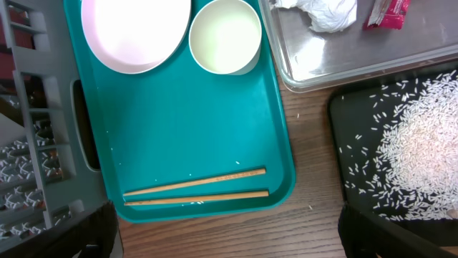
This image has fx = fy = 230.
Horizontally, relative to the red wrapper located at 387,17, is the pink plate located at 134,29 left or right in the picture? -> left
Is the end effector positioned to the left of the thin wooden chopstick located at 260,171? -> yep
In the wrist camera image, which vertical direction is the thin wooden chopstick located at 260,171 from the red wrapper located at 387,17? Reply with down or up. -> down
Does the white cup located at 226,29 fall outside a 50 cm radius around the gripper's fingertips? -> nope
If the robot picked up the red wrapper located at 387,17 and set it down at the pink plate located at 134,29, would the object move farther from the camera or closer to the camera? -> farther
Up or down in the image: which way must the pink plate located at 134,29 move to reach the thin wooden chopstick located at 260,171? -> down
